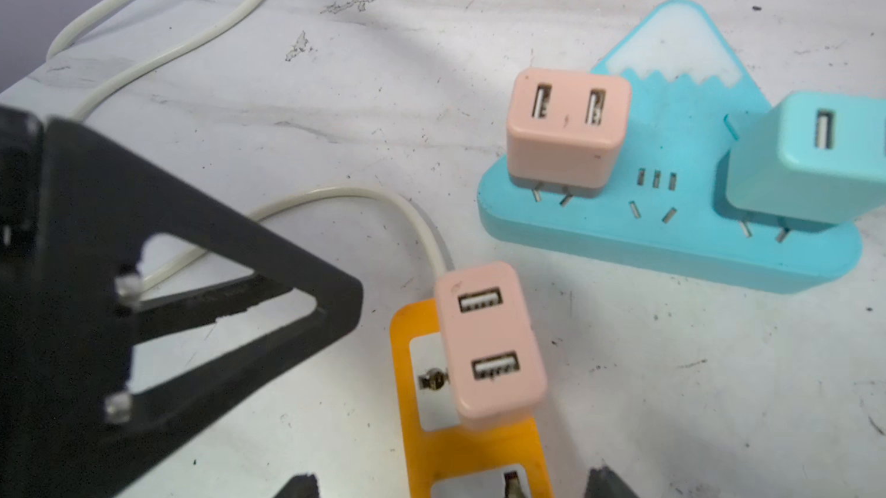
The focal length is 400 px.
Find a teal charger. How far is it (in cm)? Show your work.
Pixel: (836, 153)
Edges: (826, 223), (839, 94)
Size in pixels = sqrt((839 - 826)^2 + (223 - 94)^2) = 130 px
Real size: about 4.2 cm
Depth = focal length * real size / size in pixels = 400 * 4.2 / 130 = 12.9 cm
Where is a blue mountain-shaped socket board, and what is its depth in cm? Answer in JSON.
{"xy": [651, 224], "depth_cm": 16.6}
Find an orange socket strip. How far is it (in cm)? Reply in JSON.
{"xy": [452, 451], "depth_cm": 14.2}
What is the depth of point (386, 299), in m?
0.202
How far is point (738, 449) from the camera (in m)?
0.158
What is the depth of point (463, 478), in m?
0.138
